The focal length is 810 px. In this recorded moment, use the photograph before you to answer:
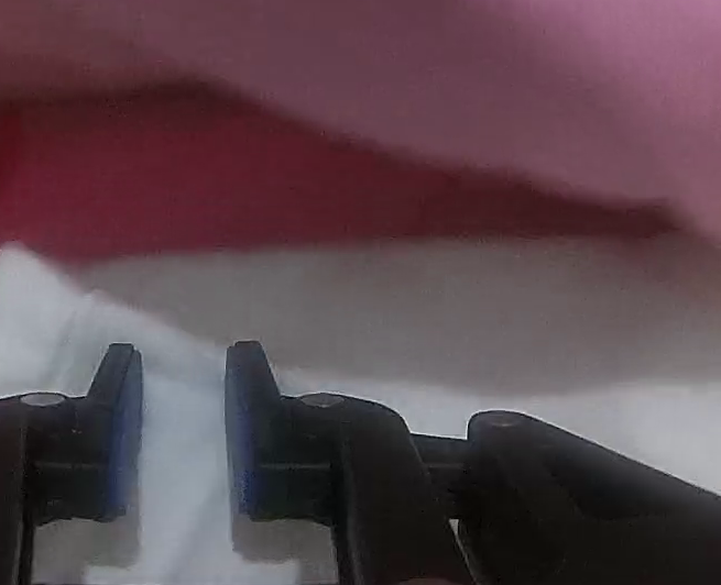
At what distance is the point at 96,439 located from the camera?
0.095 m

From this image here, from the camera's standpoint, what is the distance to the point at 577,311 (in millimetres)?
164

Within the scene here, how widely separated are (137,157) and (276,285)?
0.175 feet

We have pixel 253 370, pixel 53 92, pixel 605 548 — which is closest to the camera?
pixel 605 548

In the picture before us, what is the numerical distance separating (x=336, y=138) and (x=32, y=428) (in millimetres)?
113

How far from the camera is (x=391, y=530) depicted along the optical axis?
3.01 inches

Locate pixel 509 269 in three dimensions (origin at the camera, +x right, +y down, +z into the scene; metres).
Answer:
(0.031, -0.004, 0.168)

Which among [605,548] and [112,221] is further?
[112,221]

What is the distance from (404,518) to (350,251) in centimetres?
9.7

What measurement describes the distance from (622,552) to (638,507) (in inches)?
0.46

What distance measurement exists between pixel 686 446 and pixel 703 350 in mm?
21

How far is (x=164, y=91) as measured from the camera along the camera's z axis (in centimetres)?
19.8

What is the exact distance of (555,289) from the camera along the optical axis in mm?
166

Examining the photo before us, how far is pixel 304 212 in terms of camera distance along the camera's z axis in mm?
177

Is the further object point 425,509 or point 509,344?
point 509,344

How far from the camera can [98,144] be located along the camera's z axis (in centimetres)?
19.3

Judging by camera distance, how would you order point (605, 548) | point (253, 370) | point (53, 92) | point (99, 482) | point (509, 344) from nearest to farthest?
1. point (605, 548)
2. point (99, 482)
3. point (253, 370)
4. point (509, 344)
5. point (53, 92)

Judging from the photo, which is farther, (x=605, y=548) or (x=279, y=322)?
(x=279, y=322)

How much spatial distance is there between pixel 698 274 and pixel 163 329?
0.111 m

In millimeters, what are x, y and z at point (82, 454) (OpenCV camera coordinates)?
(-32, 20, 93)

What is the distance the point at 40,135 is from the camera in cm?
19.6

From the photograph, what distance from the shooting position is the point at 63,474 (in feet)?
0.299

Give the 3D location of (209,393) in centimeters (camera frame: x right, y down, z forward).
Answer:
(-2.7, 1.9, 15.1)
